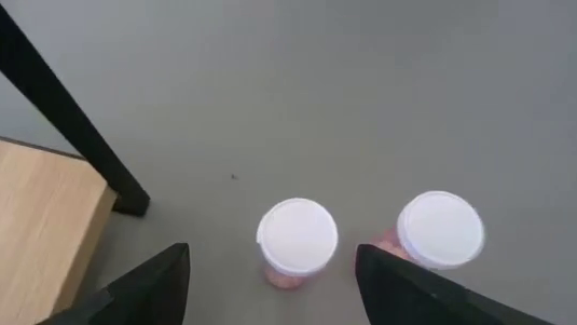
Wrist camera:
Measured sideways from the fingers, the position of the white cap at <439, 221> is 5.8 centimeters right.
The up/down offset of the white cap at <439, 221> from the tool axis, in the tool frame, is 0.6 centimeters up.
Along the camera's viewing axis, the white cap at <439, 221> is 12.0 centimeters out.
